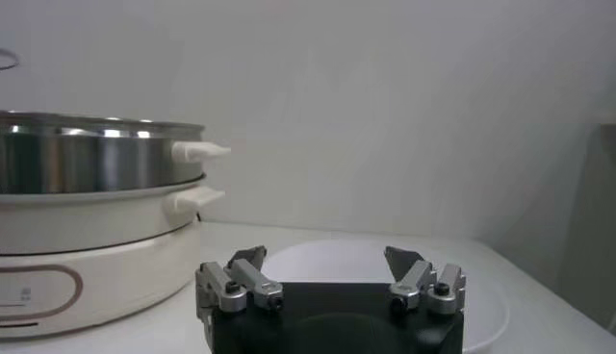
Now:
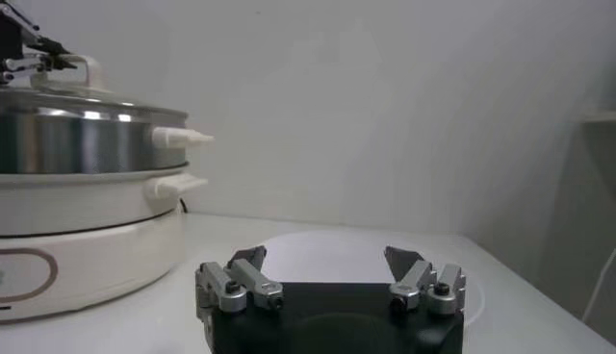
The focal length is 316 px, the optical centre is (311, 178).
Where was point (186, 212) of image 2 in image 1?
[201, 221]
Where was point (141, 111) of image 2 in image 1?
[159, 127]
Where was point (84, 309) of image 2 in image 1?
[106, 323]
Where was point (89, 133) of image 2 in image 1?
[110, 151]
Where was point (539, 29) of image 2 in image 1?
[555, 30]
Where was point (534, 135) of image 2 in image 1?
[551, 138]
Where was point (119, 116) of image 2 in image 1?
[139, 133]
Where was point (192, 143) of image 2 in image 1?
[209, 157]
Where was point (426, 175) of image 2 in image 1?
[441, 180]
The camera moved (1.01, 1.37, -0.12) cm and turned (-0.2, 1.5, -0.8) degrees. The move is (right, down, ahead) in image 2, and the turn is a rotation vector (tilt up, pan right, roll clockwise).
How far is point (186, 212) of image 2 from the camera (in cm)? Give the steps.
Same point in image 1: (201, 221)
Lens distortion: small
Without the rotation = (201, 221) rotated by (0.2, -1.5, 0.8) degrees = (191, 219)
Shift in y = 219 - 212 = 7 px, too small to triangulate
Depth by eye ≈ 75.4 cm
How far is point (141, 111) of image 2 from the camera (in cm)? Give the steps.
Same point in image 1: (159, 127)
Lens distortion: small
Without the rotation = (159, 127) rotated by (0.2, -1.5, 0.8) degrees = (149, 123)
Shift in y = 123 - 111 = 12 px
Pixels from centre = 123 - 178 = -55 px
Depth = (focal length × move down - pixels from centre × move ahead) / shift = (316 × 1.37 - (-55) × (-0.12)) / 12 = (432.92 - 6.6) / 12 = 426.32 / 12 = 35.5 cm
